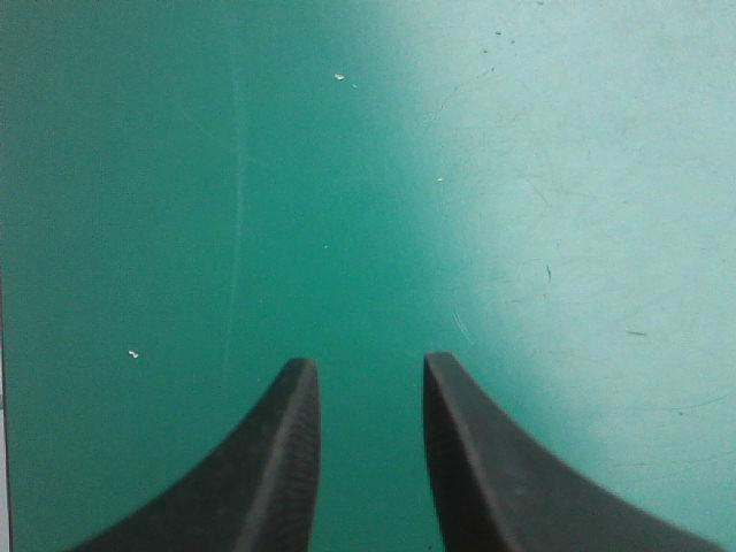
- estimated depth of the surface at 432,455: 10.8 cm.
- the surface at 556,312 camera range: 29.9 cm.
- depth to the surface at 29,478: 36.0 cm.
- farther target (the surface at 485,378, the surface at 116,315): The surface at 116,315.
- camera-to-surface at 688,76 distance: 30.6 cm.
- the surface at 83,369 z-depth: 36.5 cm.
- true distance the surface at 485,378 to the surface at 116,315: 23.3 cm.
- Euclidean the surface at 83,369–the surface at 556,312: 29.0 cm.
